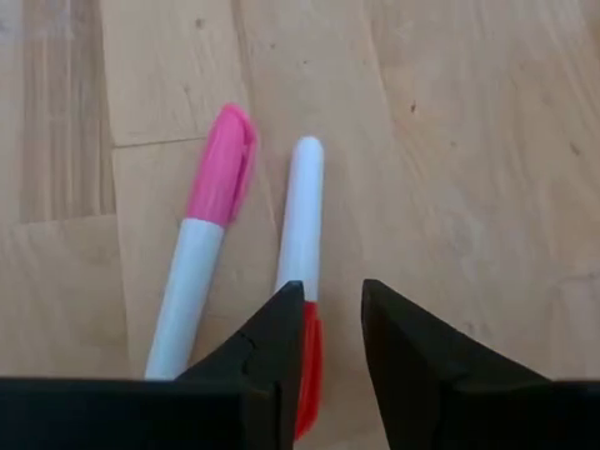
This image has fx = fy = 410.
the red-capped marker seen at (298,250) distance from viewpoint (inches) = 5
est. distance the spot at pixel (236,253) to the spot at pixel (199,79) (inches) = 2
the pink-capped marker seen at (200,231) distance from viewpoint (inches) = 4
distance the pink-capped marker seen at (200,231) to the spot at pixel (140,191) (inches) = 1
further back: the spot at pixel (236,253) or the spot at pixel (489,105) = spot at pixel (489,105)
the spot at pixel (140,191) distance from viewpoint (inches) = 5
